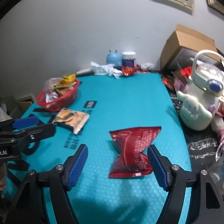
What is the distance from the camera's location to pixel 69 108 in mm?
349

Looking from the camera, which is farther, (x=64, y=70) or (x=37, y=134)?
(x=64, y=70)

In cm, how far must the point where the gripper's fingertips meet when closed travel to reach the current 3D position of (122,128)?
12.6

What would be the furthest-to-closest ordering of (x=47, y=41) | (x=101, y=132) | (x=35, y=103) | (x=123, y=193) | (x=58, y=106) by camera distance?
1. (x=47, y=41)
2. (x=35, y=103)
3. (x=58, y=106)
4. (x=101, y=132)
5. (x=123, y=193)

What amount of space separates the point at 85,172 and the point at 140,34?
2.012 feet

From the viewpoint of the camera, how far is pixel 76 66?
600 mm

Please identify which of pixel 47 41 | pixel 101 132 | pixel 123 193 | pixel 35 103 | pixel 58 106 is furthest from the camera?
pixel 47 41

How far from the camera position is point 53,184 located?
0.166ft

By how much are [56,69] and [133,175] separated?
0.744 metres

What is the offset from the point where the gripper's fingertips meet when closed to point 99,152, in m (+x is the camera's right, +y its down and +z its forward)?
(-0.036, 0.042, 0.085)

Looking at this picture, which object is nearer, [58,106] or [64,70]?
[58,106]

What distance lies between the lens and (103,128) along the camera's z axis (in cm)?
26.0

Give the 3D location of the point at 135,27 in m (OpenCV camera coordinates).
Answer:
(0.112, -0.440, 0.408)

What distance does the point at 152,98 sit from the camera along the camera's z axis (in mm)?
315

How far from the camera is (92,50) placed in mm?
524

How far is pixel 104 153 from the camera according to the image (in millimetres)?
208

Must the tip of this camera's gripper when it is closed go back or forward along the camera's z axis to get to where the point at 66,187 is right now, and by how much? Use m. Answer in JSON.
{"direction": "back", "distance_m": 0.070}

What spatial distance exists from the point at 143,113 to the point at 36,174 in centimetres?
26.7

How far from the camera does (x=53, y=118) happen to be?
1.045 ft

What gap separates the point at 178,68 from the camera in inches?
14.21

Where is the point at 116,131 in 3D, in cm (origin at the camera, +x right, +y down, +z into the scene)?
(0.8, 3.8, 20.1)

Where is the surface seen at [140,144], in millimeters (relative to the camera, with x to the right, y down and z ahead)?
(43, 49, 152)

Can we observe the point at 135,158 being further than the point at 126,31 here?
No

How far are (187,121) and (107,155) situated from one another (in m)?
0.201

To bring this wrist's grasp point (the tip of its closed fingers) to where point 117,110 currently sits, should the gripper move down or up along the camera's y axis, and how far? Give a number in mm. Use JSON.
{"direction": "up", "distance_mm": 47}

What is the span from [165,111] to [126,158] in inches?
7.34

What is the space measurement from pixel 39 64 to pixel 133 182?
0.869 meters
